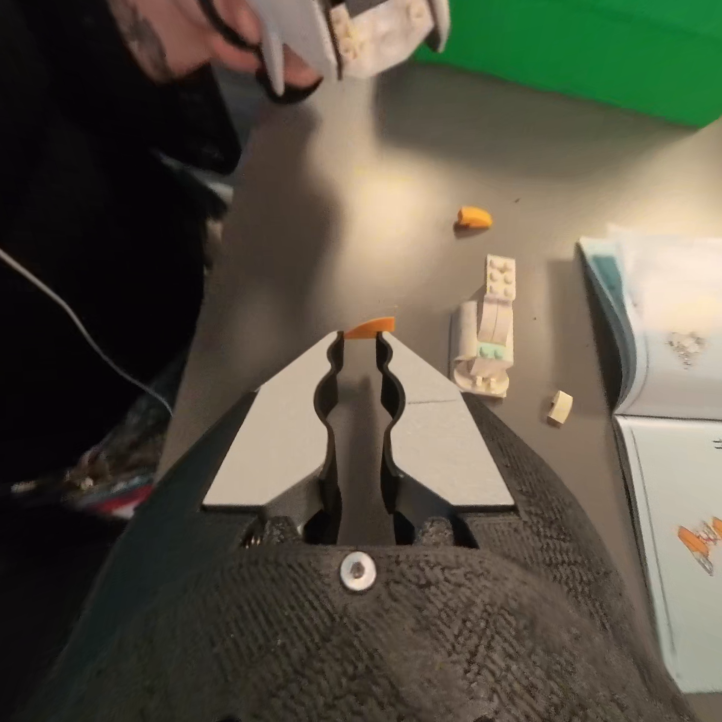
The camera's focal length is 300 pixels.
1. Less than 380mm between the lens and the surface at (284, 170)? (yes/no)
yes
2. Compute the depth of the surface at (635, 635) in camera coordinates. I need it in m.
0.047
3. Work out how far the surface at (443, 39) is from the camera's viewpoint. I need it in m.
0.098
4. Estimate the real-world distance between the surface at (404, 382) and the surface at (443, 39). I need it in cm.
11.2
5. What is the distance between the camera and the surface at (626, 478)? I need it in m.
0.166
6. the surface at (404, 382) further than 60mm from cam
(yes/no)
yes
